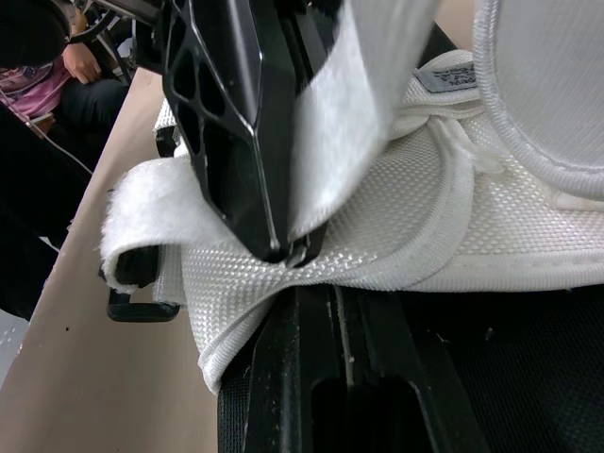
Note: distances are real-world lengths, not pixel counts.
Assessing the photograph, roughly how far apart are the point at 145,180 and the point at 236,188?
0.068 feet

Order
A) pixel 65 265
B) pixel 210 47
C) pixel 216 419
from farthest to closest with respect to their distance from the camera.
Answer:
1. pixel 65 265
2. pixel 216 419
3. pixel 210 47

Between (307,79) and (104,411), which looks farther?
(104,411)

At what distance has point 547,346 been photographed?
0.238ft

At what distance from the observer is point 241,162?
0.064 meters

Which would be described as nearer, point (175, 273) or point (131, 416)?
point (175, 273)

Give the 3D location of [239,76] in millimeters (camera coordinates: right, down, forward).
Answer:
(-11, -26, 63)

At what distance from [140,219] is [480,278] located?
0.064m

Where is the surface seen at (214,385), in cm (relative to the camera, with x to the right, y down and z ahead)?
(-2.0, 3.5, 8.1)

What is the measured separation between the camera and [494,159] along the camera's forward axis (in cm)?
8.7

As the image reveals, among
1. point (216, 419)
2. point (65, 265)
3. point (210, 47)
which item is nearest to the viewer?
point (210, 47)

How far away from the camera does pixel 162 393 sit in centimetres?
11.0

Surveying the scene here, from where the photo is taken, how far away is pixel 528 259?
0.072 meters

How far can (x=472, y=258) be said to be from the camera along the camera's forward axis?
2.81 inches

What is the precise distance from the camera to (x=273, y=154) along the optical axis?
0.200ft

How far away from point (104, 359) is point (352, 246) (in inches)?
4.23

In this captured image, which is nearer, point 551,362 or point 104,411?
point 551,362

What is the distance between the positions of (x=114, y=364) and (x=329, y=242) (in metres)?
0.099

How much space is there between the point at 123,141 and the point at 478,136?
25.1cm

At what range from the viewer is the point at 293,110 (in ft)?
0.206

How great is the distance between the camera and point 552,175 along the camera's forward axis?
0.076 metres

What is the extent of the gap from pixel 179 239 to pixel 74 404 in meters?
0.092

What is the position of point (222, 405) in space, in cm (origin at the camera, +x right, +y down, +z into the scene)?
(-1.9, 4.0, 8.4)
